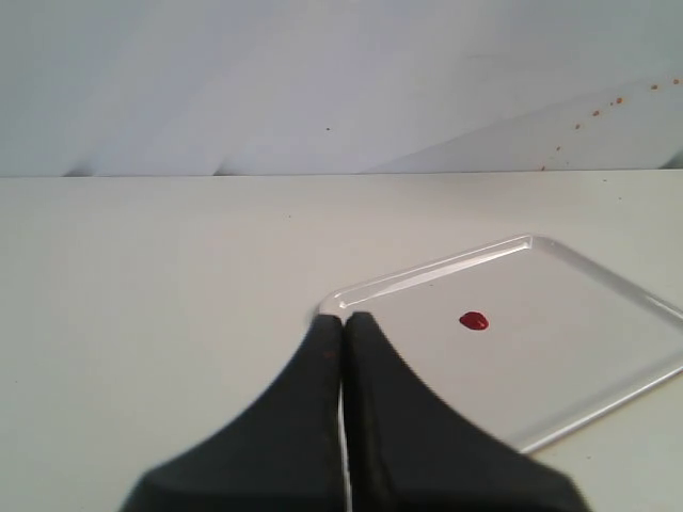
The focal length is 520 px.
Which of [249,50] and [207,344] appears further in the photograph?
[249,50]

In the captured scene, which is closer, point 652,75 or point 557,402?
point 557,402

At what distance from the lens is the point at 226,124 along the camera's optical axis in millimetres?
678

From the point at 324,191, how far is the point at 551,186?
287 millimetres

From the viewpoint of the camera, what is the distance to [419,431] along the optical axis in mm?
73

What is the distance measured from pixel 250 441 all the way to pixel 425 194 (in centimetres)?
60.6

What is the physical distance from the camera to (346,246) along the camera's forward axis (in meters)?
0.549

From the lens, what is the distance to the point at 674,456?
12.71 inches

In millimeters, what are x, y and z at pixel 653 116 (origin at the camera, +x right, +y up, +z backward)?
(420, 154, -710)

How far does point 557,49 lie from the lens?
0.664m

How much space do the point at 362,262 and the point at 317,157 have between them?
243mm

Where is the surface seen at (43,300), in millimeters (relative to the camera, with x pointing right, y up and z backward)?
(-265, -61, -474)

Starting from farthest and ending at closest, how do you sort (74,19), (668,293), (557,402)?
(74,19) → (668,293) → (557,402)

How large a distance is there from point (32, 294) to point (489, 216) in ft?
1.549

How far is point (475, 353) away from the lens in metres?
0.406

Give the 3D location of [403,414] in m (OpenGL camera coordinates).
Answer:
(0.010, -0.027, -0.079)

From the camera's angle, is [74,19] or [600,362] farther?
[74,19]

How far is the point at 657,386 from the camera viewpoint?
375mm

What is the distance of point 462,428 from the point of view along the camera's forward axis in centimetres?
7.5

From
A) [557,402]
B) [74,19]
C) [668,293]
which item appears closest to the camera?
[557,402]

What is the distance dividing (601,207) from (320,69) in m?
0.370

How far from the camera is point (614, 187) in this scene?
2.153ft

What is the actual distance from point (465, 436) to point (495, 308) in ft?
1.323
